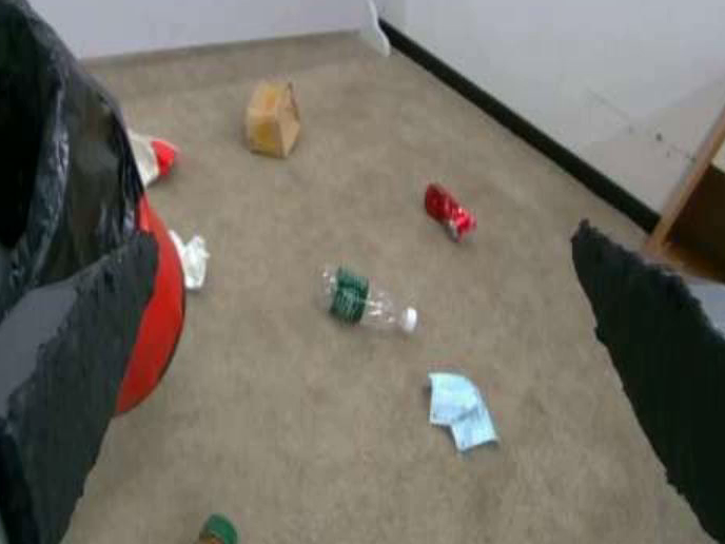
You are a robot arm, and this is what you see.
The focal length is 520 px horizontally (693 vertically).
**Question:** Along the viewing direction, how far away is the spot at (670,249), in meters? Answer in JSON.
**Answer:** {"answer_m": 1.377}

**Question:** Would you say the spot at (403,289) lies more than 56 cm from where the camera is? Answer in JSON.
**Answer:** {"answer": true}

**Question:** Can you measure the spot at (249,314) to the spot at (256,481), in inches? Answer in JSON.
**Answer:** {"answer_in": 9.2}

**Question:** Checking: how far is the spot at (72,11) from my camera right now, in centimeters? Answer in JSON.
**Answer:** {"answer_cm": 102.0}

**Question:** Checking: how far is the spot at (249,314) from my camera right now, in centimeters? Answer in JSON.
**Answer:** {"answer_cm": 82.0}

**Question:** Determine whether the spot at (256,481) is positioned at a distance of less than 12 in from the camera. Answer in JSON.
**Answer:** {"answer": false}

